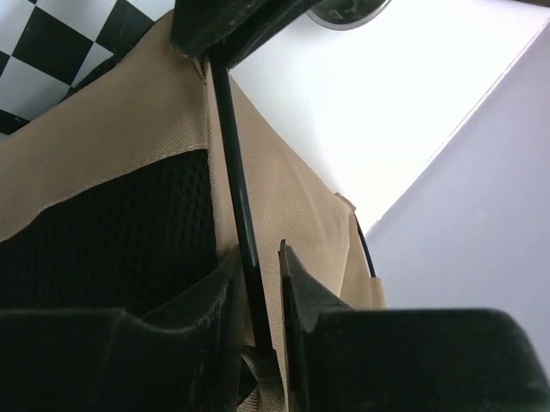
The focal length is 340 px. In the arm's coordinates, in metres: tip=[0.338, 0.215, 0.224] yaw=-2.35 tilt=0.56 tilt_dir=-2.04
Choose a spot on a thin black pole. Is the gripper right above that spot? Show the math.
Thin black pole: pixel (220, 76)
Spot straight below the gripper: (144, 97)
Gap right in the picture ≈ -0.002 m
Gap up in the picture ≈ 0.071 m
Picture right, in the arm's axes = (cos(yaw), sin(yaw)) = (cos(-2.35), sin(-2.35)) = (-0.703, -0.711)
Picture up, in the arm's axes = (-sin(yaw), cos(yaw)) = (0.711, -0.703)
Move = gap right × picture right + gap up × picture up = -0.002 × (-0.703, -0.711) + 0.071 × (0.711, -0.703) = (0.052, -0.048) m
Goal = tip + move = (0.338, 0.215) + (0.052, -0.048) = (0.390, 0.167) m
Distance to move = √(0.052² + (-0.048)²) = 0.071 m
Lined up (within 0.02 m)? 0.071 ≥ 0.02, so no
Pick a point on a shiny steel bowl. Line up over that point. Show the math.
Shiny steel bowl: pixel (337, 15)
Spot straight below the gripper: (144, 97)
Gap right in the picture ≈ 0.180 m
Gap up in the picture ≈ 0.047 m
Picture right, in the arm's axes = (cos(yaw), sin(yaw)) = (cos(-2.35), sin(-2.35)) = (-0.703, -0.711)
Picture up, in the arm's axes = (-sin(yaw), cos(yaw)) = (0.711, -0.703)
Move = gap right × picture right + gap up × picture up = 0.180 × (-0.703, -0.711) + 0.047 × (0.711, -0.703) = (-0.093, -0.161) m
Goal = tip + move = (0.338, 0.215) + (-0.093, -0.161) = (0.245, 0.054) m
Distance to move = √((-0.093)² + (-0.161)²) = 0.186 m
Lined up already (within 0.02 m)? 0.186 ≥ 0.02, so no
